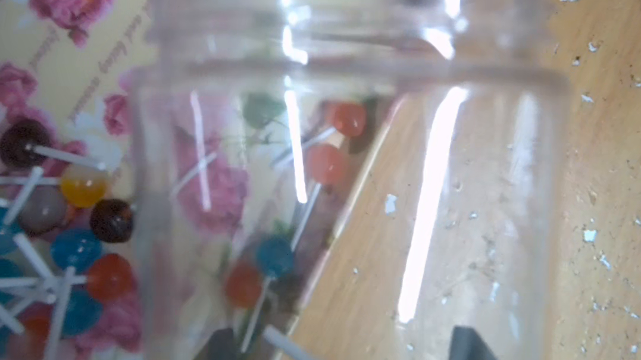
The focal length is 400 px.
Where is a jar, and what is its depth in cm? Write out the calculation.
Location: (348, 106)
Endpoints: (136, 171), (561, 166)
Apparent span = √((561 - 136)² + (171 - 166)²) = 425 px
Physical span ≈ 17.7 cm
Distance from the camera = focal length × physical span / apparent span = 400 × 17.7 / 425 = 16.7 cm
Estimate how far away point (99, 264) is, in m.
0.14
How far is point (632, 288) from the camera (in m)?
0.18
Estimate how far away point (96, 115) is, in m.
0.14
